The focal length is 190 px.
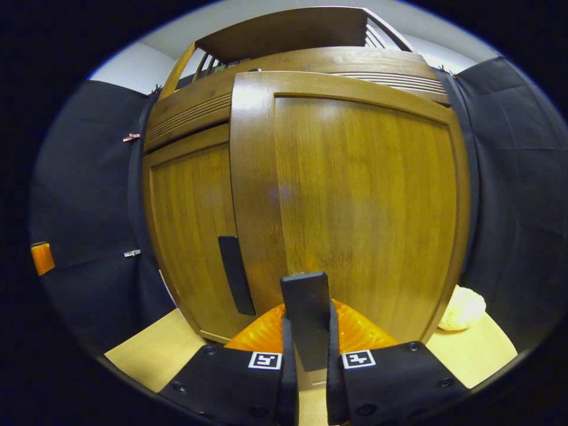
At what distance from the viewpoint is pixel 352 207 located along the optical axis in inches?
5.30

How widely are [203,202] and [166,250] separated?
0.160 metres

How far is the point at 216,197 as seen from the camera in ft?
0.861

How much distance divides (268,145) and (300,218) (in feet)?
0.202

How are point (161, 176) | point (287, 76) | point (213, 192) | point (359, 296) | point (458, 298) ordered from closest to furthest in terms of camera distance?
point (287, 76) → point (359, 296) → point (213, 192) → point (161, 176) → point (458, 298)

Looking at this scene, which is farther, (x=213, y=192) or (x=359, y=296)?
(x=213, y=192)

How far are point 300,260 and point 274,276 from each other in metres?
0.024

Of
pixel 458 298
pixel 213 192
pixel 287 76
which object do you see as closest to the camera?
pixel 287 76

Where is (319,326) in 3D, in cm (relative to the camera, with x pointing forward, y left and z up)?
(10.2, -2.1, -8.4)

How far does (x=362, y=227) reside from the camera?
138 millimetres

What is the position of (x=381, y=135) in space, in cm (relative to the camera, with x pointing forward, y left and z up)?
(12.7, -7.7, 7.3)

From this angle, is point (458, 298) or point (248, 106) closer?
point (248, 106)

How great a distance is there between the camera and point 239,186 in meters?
0.123

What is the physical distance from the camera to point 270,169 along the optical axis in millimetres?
124

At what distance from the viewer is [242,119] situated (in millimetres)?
120

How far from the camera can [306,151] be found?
0.414 ft

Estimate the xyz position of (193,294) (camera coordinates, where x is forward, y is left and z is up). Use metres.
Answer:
(0.331, 0.196, -0.189)

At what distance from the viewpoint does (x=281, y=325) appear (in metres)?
0.093

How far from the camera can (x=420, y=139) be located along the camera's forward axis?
0.428ft

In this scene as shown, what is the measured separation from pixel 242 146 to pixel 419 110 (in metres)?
0.173

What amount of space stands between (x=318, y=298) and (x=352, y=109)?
0.159 meters

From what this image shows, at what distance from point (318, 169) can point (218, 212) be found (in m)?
0.186
